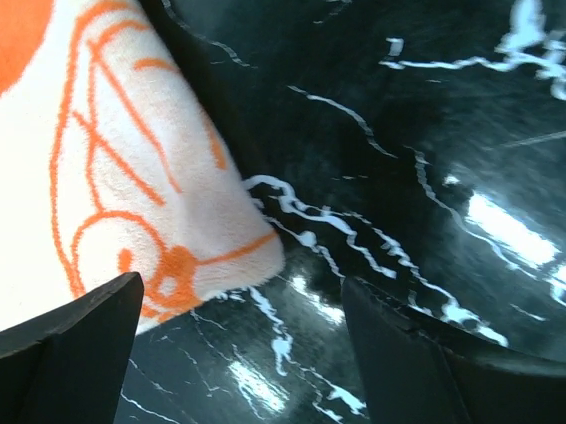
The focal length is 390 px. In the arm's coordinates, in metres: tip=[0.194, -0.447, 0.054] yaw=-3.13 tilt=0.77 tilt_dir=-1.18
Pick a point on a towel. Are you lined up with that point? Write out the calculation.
Towel: pixel (80, 167)
Going straight down, the gripper lands at: (252, 278)
Error right in the image: about -0.091 m
Error up in the image: about 0.044 m
Image right, in the arm's axes = (cos(yaw), sin(yaw)) = (cos(-3.13), sin(-3.13)) = (-1.000, -0.012)
Image up, in the arm's axes = (-sin(yaw), cos(yaw)) = (0.012, -1.000)
Move = error right * image right + error up * image up = -0.091 * (-1.000, -0.012) + 0.044 * (0.012, -1.000) = (0.092, -0.043) m
Goal = tip + move = (0.194, -0.447) + (0.092, -0.043) = (0.286, -0.490) m
Length of the move = sqrt(0.092^2 + (-0.043)^2) = 0.102 m
Lined up (within 0.02 m)? 0.102 >= 0.02, so no
